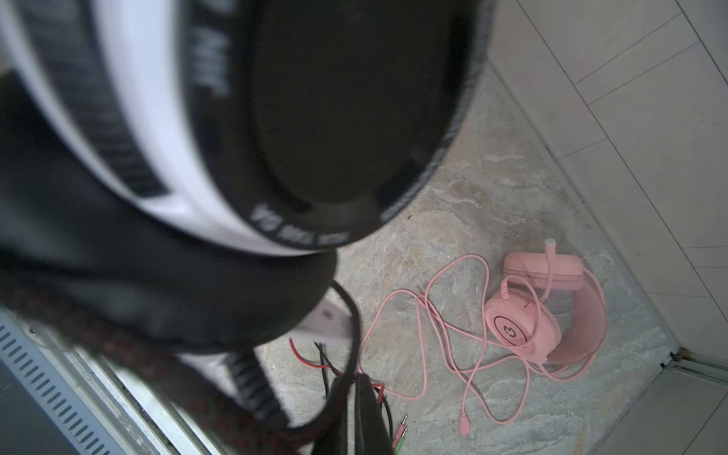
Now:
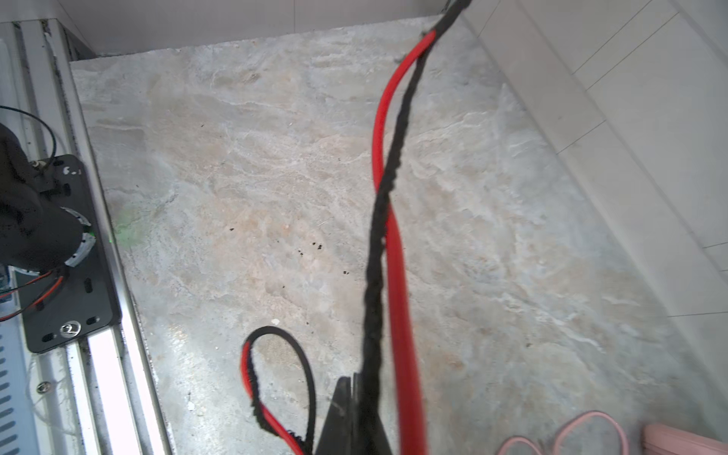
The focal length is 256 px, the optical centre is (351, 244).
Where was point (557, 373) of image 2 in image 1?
[436, 232]
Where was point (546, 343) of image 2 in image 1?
[427, 211]
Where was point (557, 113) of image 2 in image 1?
out of view
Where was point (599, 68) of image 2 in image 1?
out of view
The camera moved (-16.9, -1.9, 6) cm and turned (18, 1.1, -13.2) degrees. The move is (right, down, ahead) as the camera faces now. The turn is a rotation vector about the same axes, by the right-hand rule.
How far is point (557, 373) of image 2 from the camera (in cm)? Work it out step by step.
In image 1: (436, 232)
Lens distortion: small, but non-square pixels can throw off triangulation
Depth by eye ~ 35.8 cm
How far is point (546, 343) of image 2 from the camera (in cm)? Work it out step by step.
In image 1: (427, 211)
Lens distortion: small
Without the rotation = (427, 211) rotated by (-18, -1.1, 13.2) degrees = (419, 310)
Shift in x = 419 - 546 = -127 px
Pixels from centre = 419 - 351 = 68 px
Depth = (focal length * move right - pixels from centre * move ahead) / shift = (256 * (-16.9) - 68 * 6) / (-127) = (-4326.4 - 408) / (-127) = -4734.4 / (-127) = 37.3 cm
